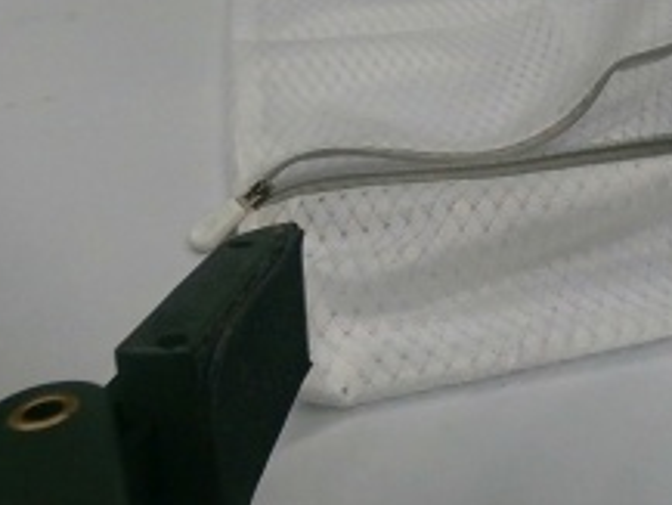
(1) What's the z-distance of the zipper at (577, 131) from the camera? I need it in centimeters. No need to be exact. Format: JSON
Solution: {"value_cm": 23}
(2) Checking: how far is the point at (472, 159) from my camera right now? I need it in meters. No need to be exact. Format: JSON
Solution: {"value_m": 0.23}
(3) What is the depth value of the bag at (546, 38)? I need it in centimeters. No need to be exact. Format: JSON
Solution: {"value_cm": 28}
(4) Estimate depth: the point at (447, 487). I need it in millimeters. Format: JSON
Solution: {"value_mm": 156}
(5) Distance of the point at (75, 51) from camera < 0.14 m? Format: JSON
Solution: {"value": false}
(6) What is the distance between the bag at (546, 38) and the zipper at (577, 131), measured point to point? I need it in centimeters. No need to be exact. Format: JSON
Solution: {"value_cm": 7}
